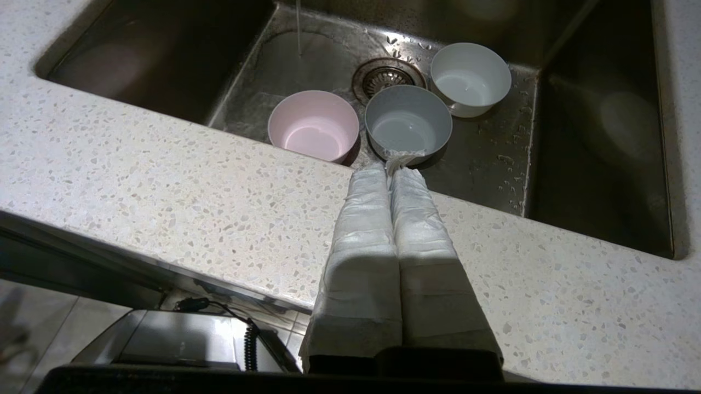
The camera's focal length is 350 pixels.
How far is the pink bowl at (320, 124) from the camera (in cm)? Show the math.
Real span: about 12.6 cm
Edge pixels: (272, 111), (358, 134)
Span in pixels = sqrt((358 - 272)^2 + (134 - 111)^2) = 89 px
Distance from the camera = focal length * real span / span in pixels = 350 * 12.6 / 89 = 49.6 cm
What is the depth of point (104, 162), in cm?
24.8
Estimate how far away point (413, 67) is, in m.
0.573
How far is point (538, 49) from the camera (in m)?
0.547
